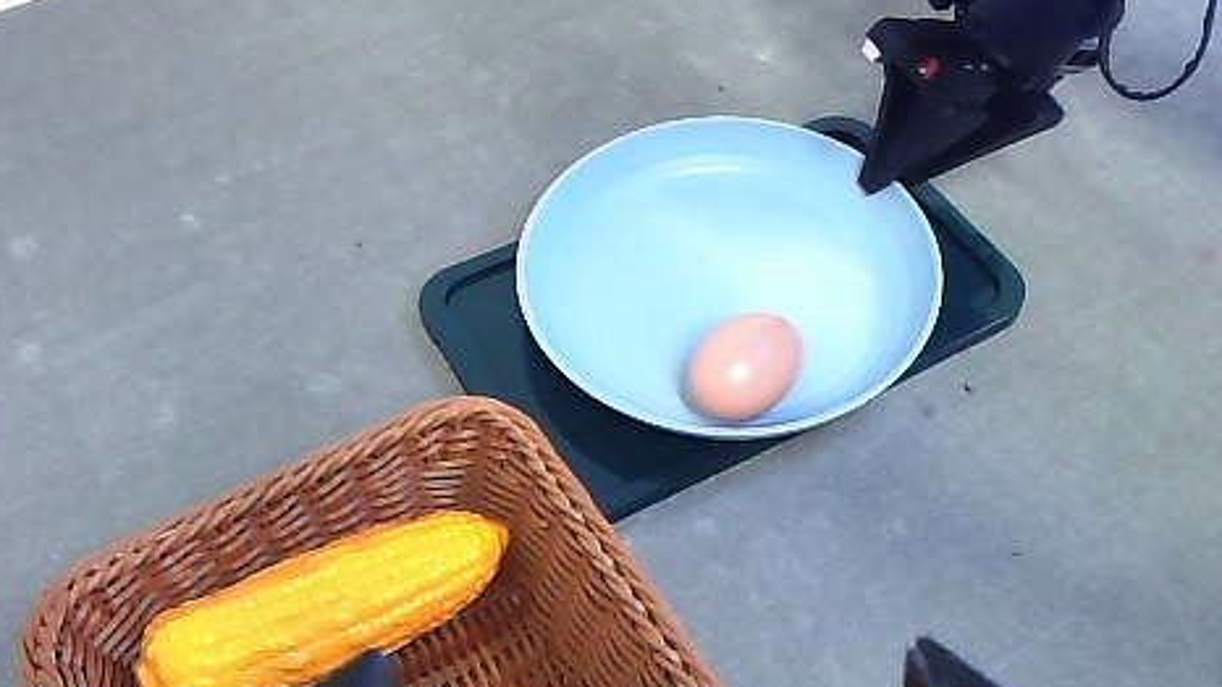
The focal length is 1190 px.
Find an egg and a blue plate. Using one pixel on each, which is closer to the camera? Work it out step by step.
Egg: pixel (743, 365), depth ≈ 53.1 cm
Blue plate: pixel (696, 221), depth ≈ 62.2 cm
Comparison: 53.1 < 62.2
Closer to the camera: egg
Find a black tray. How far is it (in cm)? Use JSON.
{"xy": [630, 462], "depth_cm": 53.1}
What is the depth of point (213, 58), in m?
0.706
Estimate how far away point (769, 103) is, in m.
0.691
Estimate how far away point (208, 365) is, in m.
0.569
